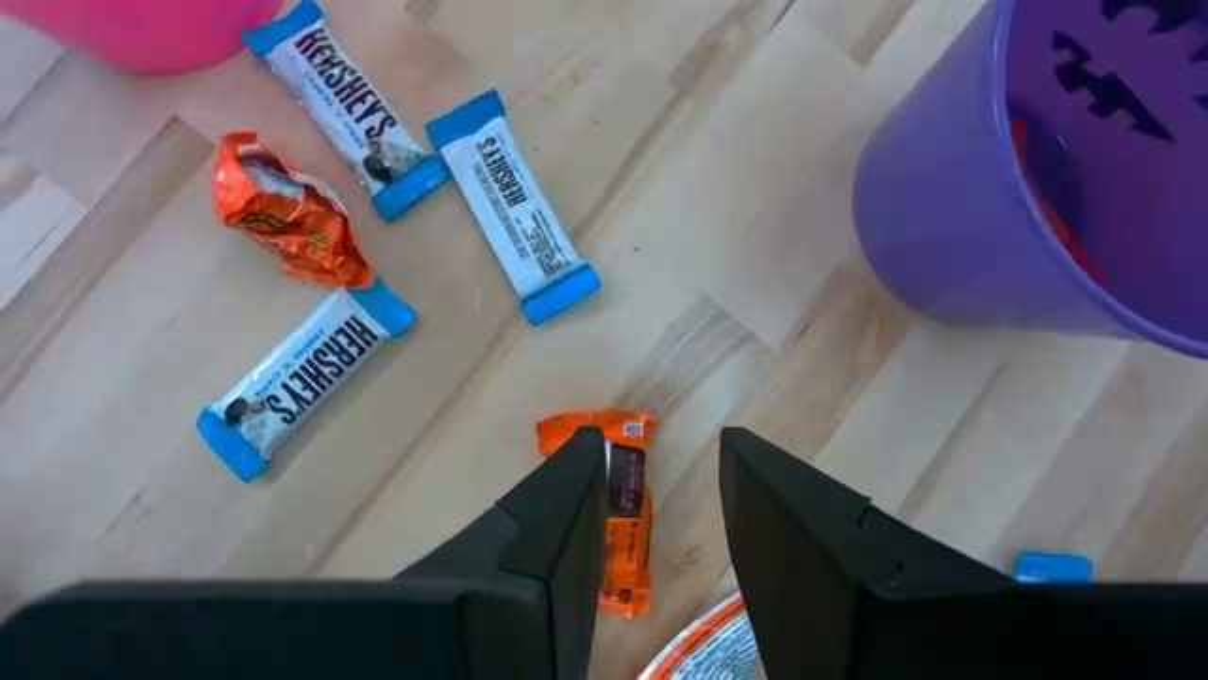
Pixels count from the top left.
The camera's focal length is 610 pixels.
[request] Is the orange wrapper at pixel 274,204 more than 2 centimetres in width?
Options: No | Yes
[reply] Yes
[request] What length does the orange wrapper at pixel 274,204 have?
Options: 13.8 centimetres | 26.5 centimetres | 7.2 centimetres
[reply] 7.2 centimetres
